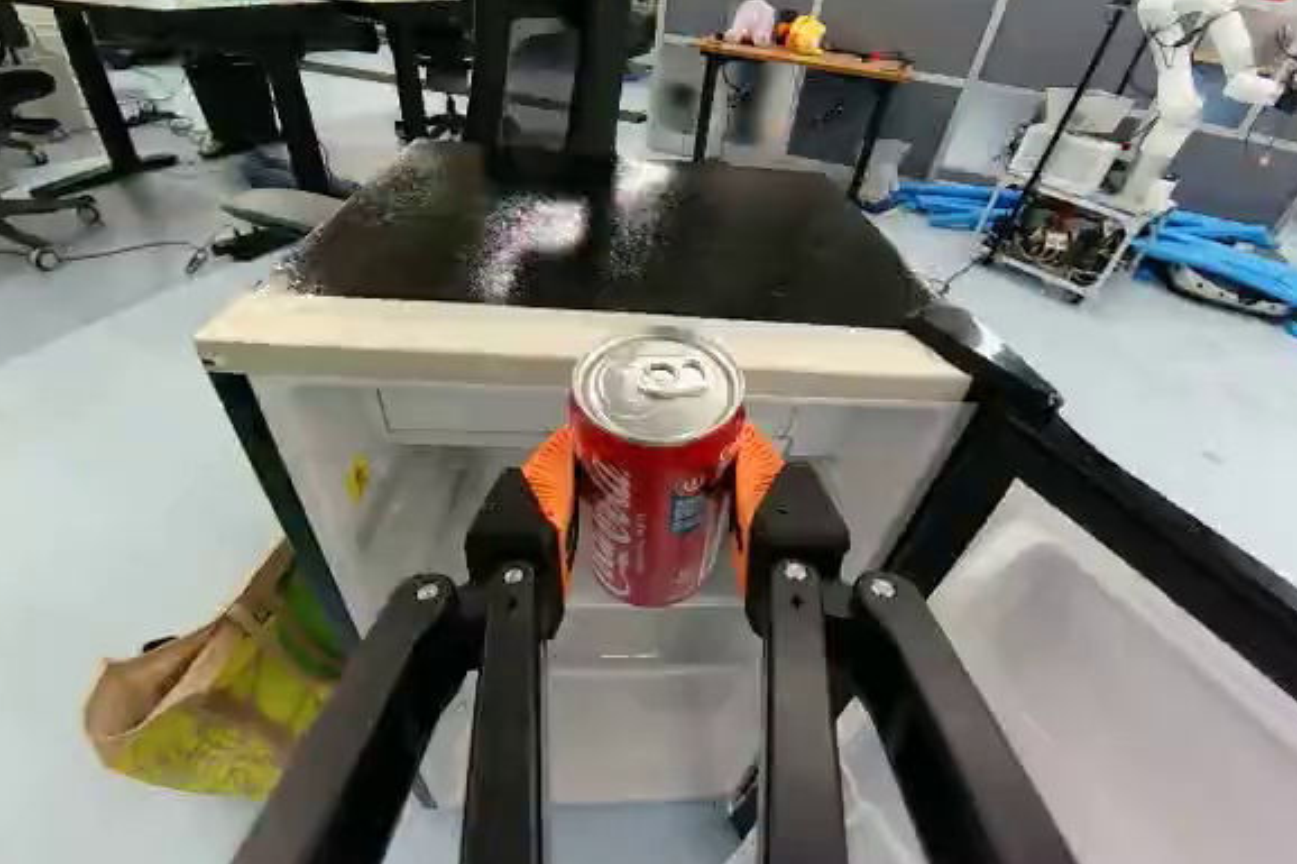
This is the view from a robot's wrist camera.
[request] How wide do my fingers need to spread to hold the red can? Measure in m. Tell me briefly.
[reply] Looks like 0.046 metres.
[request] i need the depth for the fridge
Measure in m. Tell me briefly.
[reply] I'd estimate 0.292 metres.
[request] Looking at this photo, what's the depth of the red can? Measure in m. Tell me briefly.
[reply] The depth is 0.173 metres.
